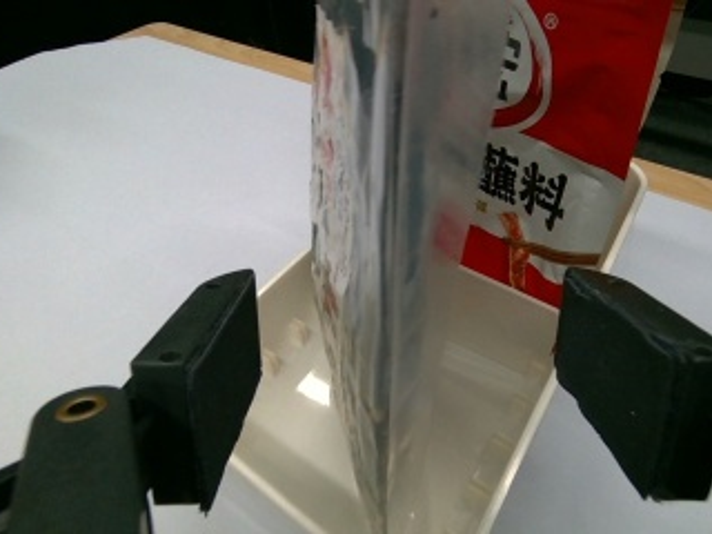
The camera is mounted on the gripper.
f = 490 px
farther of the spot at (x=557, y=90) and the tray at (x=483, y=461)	the tray at (x=483, y=461)
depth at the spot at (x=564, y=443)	9.5 in
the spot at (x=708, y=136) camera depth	62.6 in
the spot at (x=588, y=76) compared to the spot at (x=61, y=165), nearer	the spot at (x=588, y=76)
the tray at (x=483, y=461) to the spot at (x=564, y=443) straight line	1.8 in
